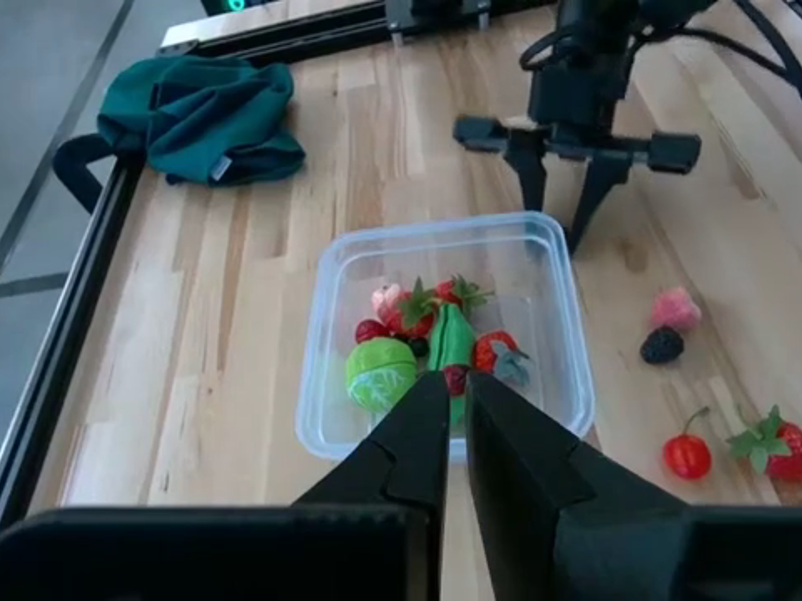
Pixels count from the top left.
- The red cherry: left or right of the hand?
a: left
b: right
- b: right
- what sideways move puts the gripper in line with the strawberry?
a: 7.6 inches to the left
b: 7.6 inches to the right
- b: 7.6 inches to the right
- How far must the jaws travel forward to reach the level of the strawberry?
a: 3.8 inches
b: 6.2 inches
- b: 6.2 inches
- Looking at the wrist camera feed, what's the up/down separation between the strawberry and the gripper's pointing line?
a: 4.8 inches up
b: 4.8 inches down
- b: 4.8 inches down
